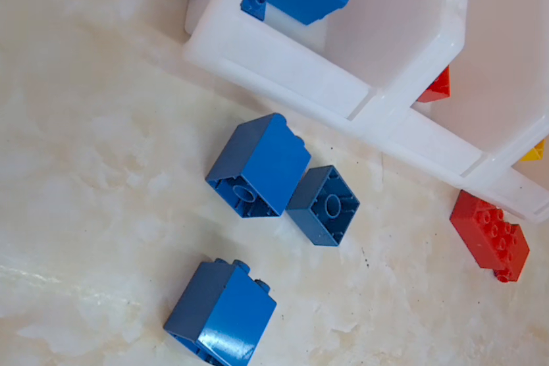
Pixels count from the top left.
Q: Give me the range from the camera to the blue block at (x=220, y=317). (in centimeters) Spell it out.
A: twenty centimetres
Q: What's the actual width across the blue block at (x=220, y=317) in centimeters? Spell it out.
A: four centimetres
